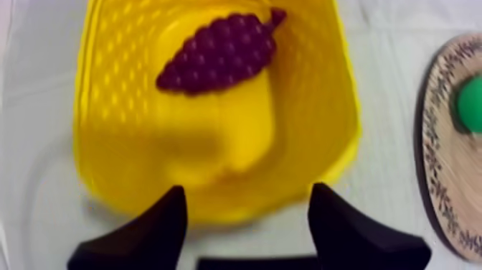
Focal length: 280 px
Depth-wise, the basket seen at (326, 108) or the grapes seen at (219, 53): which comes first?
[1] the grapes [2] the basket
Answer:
2
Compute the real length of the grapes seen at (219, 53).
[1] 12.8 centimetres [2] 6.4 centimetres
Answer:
1
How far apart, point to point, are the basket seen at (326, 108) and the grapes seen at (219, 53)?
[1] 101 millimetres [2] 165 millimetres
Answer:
1
